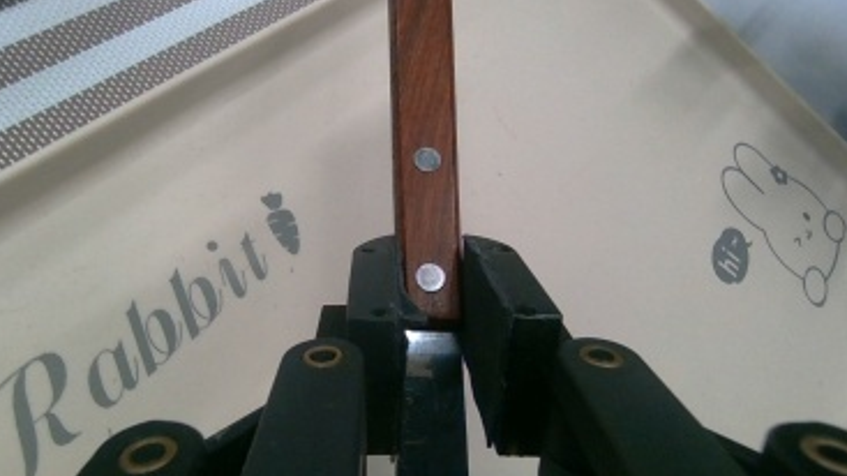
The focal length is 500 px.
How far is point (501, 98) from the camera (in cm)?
20.1
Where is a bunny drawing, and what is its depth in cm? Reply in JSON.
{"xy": [774, 199], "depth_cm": 23.9}
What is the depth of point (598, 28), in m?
0.240
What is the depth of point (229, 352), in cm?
13.2
